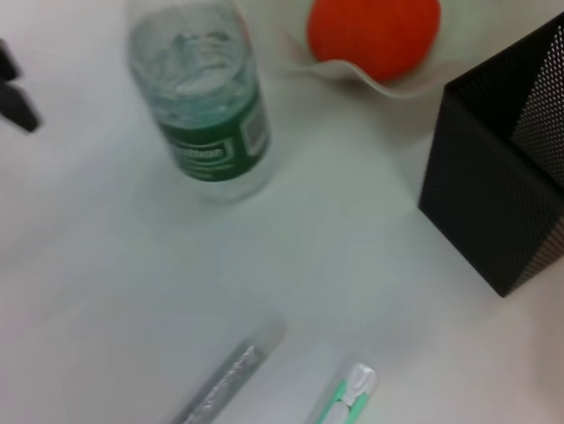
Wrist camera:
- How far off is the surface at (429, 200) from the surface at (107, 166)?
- about 20.5 cm
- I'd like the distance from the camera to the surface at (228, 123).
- about 29.9 cm
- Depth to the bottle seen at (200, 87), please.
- about 27.9 cm
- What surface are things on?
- A plain white tabletop.
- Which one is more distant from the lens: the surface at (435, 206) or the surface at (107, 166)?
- the surface at (107, 166)
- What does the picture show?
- A clear bottle with a green label, a red object in a pale, wavy-edged holder, a black mesh container and two slim tools, one grey and one mint green, sit on a white surface.
